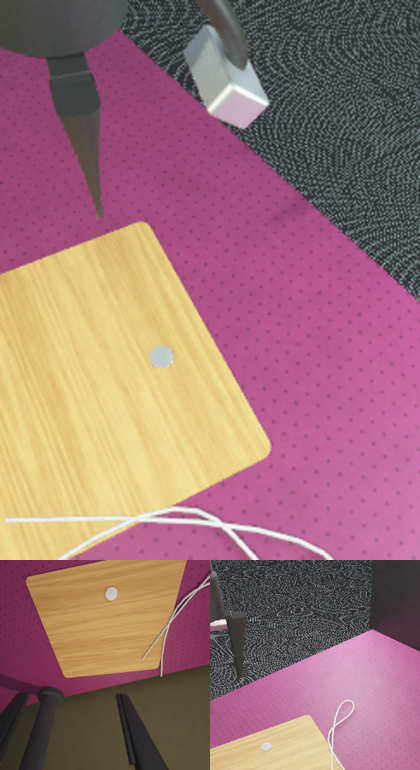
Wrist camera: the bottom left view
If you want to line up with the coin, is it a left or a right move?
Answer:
right
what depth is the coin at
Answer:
approximately 239 mm
